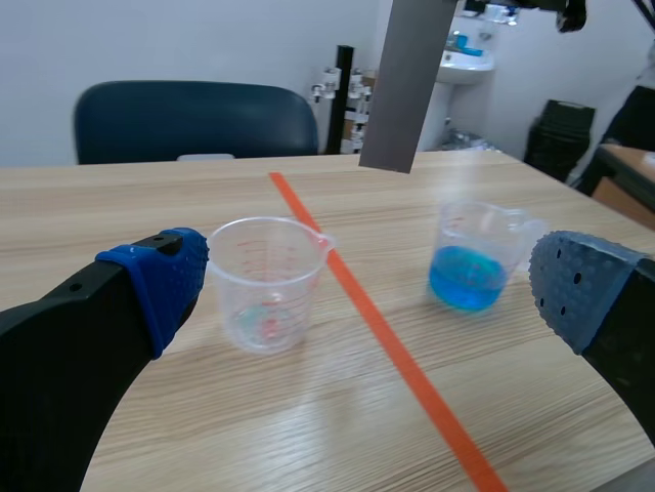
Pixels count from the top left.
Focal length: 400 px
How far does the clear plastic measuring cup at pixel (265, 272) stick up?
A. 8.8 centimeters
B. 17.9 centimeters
A
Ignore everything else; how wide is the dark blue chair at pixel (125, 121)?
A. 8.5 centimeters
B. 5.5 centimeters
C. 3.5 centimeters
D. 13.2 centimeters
D
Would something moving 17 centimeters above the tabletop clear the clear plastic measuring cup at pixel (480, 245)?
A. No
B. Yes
B
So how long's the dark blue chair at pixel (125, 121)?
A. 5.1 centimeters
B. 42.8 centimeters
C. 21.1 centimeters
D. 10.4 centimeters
B
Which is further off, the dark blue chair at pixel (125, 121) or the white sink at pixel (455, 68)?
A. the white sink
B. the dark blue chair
A
